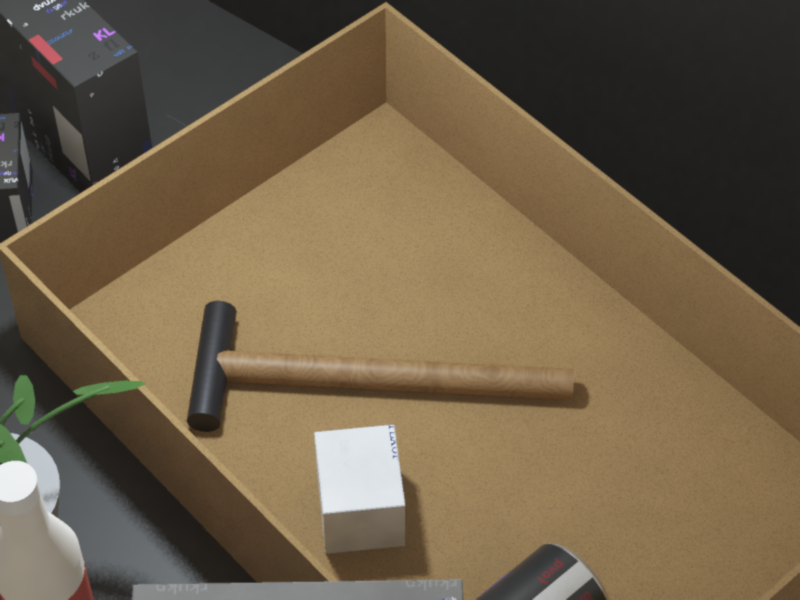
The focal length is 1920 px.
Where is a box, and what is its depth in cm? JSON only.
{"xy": [360, 489], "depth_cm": 141.3}
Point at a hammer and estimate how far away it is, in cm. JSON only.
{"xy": [347, 372], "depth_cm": 152.1}
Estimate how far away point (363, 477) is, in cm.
141.9
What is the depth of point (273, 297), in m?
1.59
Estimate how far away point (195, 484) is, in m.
1.42
